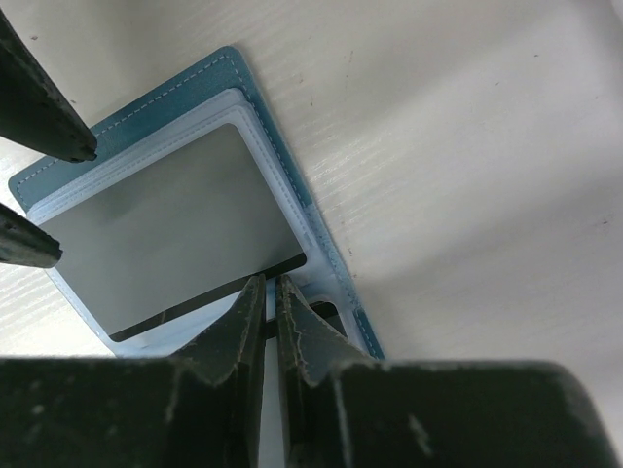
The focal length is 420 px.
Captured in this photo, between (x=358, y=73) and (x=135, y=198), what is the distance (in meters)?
0.09

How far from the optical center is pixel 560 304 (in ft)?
0.48

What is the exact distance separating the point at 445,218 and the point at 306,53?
71mm

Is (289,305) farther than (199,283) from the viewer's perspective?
No

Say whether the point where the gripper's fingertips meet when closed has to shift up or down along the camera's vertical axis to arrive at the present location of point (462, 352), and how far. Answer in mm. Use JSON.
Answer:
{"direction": "down", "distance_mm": 25}

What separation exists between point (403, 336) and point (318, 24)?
0.362ft

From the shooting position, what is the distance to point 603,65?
0.13 metres

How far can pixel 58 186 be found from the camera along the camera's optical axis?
0.497ft

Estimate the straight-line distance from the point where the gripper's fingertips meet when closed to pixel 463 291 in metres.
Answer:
0.07

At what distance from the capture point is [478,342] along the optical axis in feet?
0.50

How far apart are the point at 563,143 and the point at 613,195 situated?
0.02 m

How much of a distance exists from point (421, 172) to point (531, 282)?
0.171ft

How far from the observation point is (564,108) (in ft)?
0.43

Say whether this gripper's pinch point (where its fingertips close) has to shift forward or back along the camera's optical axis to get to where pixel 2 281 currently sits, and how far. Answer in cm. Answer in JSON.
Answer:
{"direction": "forward", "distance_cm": 2.4}

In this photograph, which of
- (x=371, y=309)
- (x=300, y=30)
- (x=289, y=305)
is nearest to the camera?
(x=289, y=305)

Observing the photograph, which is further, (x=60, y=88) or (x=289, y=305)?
(x=60, y=88)

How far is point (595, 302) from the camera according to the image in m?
0.14

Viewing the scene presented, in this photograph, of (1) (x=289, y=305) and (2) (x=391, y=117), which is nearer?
(1) (x=289, y=305)

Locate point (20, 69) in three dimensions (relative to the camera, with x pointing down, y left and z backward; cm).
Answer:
(-4.1, 7.2, -9.8)

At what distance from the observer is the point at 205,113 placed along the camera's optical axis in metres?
0.14

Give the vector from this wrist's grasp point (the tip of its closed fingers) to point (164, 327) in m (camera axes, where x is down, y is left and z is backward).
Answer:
(0.018, 0.041, -0.007)

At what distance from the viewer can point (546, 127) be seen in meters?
0.13

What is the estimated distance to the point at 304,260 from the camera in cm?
14.5

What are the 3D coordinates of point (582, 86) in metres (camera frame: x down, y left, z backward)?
(-0.043, -0.079, -0.130)

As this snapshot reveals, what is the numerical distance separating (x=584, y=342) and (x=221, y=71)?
152 mm

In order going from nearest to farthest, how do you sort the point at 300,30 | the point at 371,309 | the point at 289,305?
the point at 289,305 → the point at 300,30 → the point at 371,309

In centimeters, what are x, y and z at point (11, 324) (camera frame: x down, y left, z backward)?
(4.1, 13.5, -17.7)
